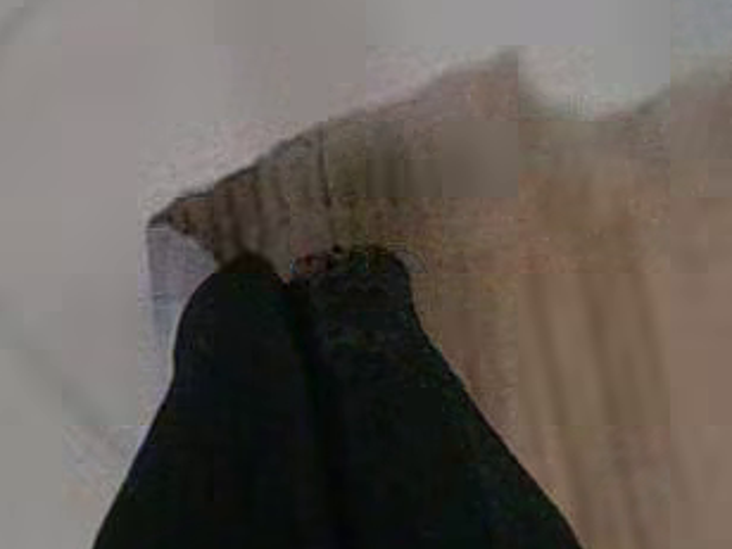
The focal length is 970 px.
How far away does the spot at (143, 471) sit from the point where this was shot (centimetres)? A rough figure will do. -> 8
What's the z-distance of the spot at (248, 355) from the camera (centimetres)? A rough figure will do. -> 8
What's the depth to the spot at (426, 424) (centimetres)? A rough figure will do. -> 7
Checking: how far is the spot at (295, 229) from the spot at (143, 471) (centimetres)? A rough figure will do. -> 4
